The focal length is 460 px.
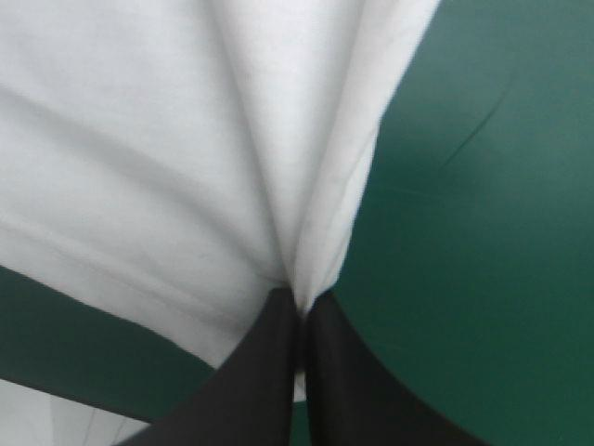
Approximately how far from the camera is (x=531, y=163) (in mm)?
131

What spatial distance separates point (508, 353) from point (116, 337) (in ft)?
0.43

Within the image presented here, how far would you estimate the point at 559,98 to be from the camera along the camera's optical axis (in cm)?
12.4

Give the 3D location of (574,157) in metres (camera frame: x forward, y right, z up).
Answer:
(0.130, 0.078, 0.012)

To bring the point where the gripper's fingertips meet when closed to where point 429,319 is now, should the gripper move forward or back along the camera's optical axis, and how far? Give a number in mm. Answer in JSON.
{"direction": "forward", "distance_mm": 30}

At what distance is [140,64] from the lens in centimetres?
11.3

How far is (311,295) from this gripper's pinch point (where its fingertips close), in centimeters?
1.5

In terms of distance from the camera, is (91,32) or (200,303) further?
(200,303)

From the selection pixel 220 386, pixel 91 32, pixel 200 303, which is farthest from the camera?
pixel 200 303

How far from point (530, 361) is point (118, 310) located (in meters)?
0.14

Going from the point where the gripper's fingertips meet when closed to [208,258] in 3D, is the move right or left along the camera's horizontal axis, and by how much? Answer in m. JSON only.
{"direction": "left", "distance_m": 0.027}

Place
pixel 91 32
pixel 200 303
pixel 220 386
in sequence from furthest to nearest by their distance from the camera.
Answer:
pixel 200 303, pixel 91 32, pixel 220 386

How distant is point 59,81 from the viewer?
4.51 inches

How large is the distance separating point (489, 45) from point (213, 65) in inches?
2.80

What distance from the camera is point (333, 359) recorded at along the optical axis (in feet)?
0.28

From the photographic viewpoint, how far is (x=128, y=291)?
13.9 centimetres

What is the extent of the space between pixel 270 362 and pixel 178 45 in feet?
0.25

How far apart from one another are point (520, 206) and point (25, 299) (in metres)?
0.16

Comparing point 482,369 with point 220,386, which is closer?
point 220,386

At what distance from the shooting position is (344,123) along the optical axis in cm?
11.0

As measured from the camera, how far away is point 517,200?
136 mm

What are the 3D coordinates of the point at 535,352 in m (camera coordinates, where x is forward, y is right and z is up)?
(0.156, 0.081, -0.051)

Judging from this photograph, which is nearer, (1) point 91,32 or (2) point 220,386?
(2) point 220,386

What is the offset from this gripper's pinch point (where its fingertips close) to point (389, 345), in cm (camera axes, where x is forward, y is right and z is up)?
(3.4, 3.0, -1.7)

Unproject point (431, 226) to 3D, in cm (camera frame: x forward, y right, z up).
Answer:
(13.9, 4.1, -0.7)

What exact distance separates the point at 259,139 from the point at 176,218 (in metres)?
0.04

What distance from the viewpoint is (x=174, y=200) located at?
0.414ft
